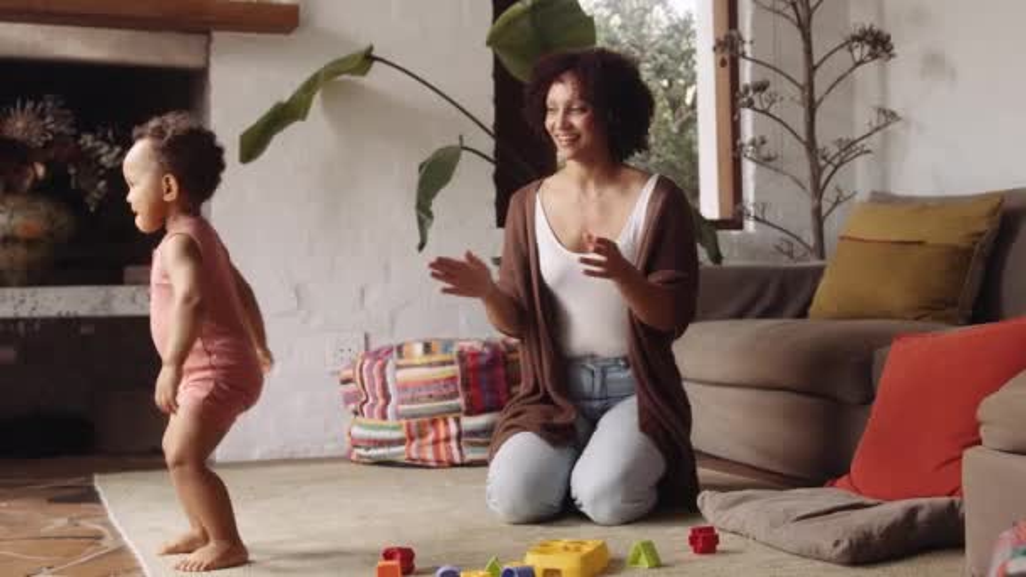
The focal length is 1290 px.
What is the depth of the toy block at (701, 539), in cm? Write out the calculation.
Edges: (687, 539), (719, 539)
Actual span ≈ 5.5 cm
Span in pixels = 719 - 687 = 32 px
Distance = focal length * actual span / span in pixels = 1290 * 5.5 / 32 = 221.7 cm
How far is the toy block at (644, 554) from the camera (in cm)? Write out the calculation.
Edges: (626, 559), (661, 560)
Actual span ≈ 5.8 cm
Span in pixels = sqrt((661 - 626)^2 + (560 - 559)^2) = 35 px
Distance = focal length * actual span / span in pixels = 1290 * 5.8 / 35 = 213.8 cm
